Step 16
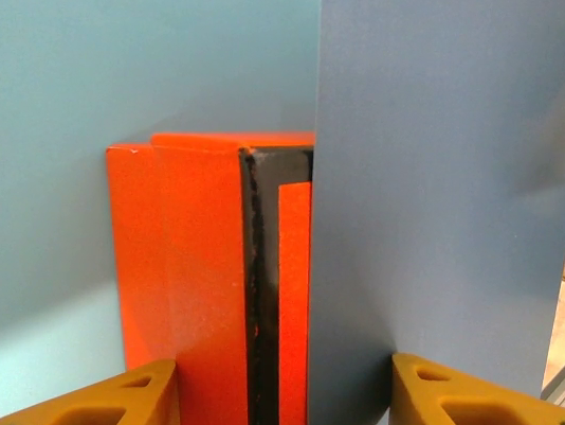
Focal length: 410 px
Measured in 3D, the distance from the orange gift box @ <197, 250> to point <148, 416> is 1.1in.
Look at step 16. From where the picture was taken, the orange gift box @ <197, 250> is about 2.8in away.
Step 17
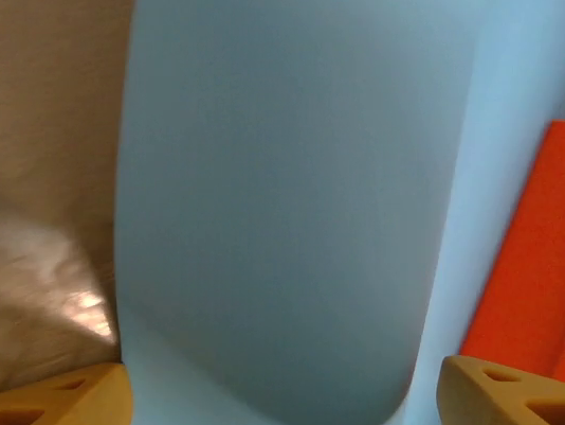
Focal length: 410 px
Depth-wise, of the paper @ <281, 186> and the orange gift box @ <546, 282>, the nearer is the paper.
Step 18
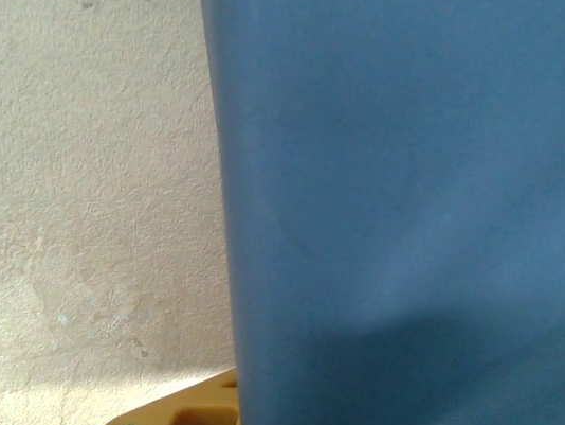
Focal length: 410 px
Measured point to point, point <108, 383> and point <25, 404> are 1.0in apart.
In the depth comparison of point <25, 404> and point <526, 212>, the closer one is point <526, 212>.
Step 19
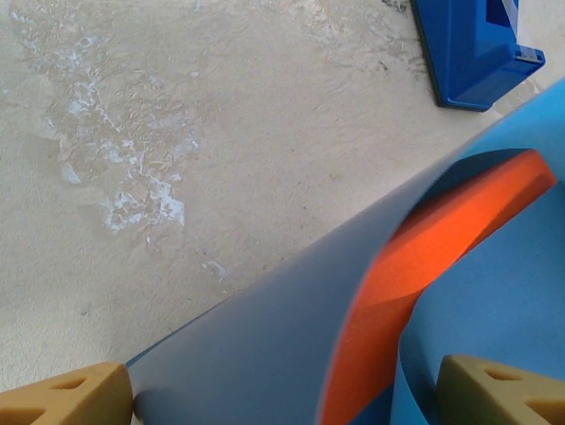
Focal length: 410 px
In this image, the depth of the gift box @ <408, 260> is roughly 4.0in.
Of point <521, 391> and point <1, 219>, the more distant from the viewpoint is point <1, 219>.
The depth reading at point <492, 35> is 12.9in.
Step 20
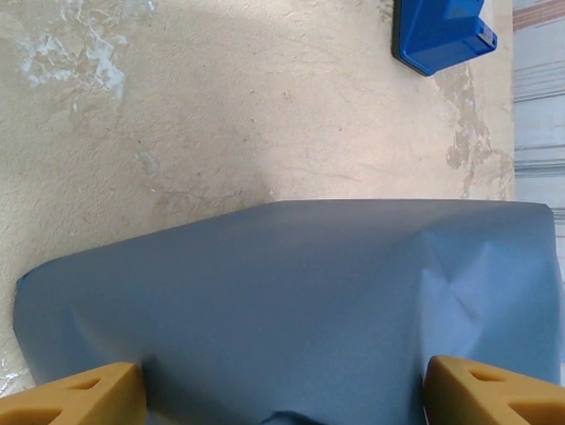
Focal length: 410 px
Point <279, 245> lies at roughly 5.0in from the camera.
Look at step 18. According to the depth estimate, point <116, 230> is 4.3in from the camera.
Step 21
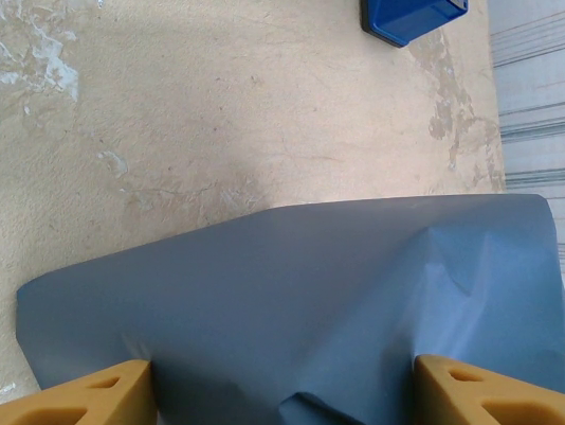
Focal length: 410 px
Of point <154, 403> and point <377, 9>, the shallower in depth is point <154, 403>.
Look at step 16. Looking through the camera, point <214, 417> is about 3.0in away.
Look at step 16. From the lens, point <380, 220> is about 3.0in away.
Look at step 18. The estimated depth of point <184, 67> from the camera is 4.1in.
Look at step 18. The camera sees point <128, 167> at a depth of 4.2in.
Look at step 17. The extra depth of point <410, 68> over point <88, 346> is 1.1in.
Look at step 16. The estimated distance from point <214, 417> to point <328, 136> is 2.2in.
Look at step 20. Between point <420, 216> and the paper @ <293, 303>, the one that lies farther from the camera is point <420, 216>.
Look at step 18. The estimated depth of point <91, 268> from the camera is 4.3in.
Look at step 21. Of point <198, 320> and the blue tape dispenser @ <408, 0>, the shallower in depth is point <198, 320>.
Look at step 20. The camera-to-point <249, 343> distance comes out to 3.0in.
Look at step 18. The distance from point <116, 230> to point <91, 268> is 0.5in.
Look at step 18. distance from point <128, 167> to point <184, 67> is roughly 1.1in
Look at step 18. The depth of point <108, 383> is 4.4in.
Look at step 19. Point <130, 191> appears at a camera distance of 8.8in.
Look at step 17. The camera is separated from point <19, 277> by 3.0in.
